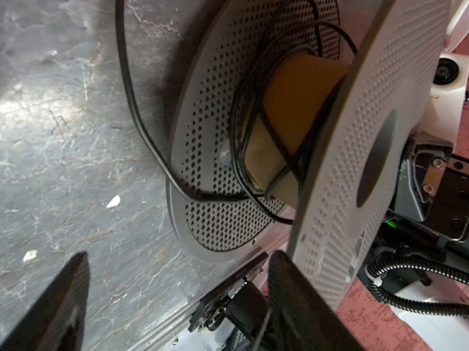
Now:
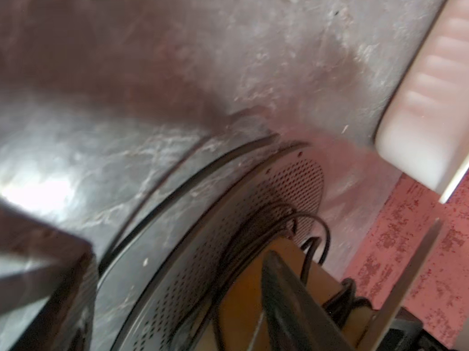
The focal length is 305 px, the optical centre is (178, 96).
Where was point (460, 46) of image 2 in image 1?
out of view
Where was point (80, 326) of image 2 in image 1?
on the gripper
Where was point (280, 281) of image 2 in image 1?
on the gripper
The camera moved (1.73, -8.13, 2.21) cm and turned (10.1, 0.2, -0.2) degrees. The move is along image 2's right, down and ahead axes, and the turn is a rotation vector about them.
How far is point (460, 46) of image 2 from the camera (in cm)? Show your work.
Match in image 1: out of view, so can't triangulate
Estimated depth: about 23.8 cm
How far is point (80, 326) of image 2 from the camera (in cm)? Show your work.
Match in image 1: it moves with the camera, so can't triangulate
Estimated depth: about 8.0 cm
